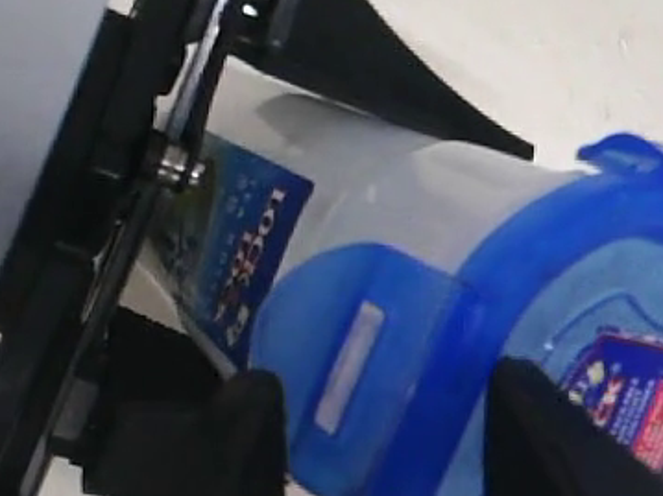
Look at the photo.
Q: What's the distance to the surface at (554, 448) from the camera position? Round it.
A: Looks like 0.09 m.
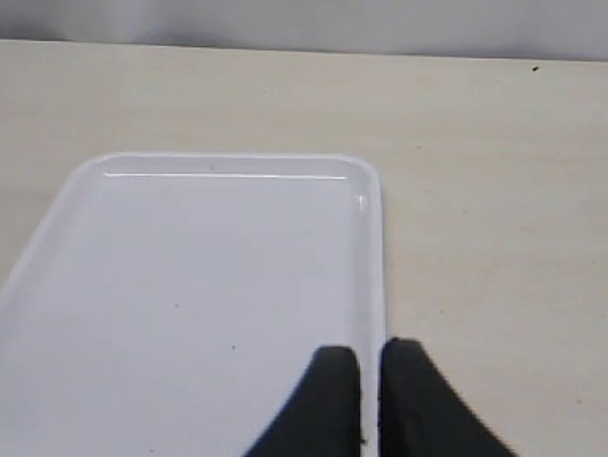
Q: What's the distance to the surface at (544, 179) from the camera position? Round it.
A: Looks like 0.52 m.
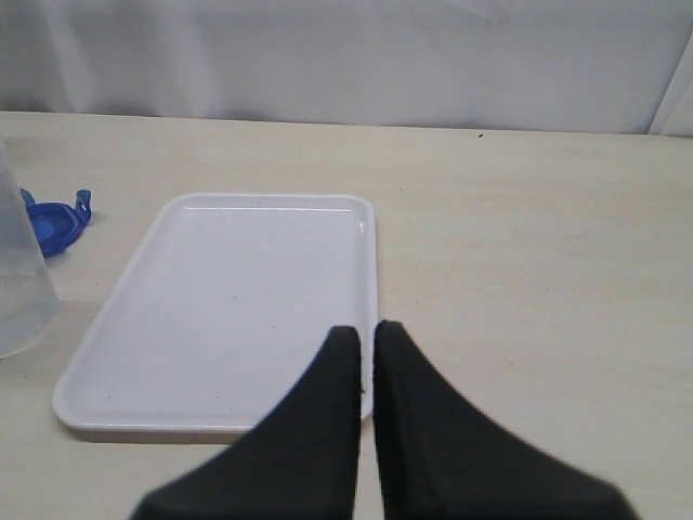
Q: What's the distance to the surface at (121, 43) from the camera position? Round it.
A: Looks like 0.70 m.
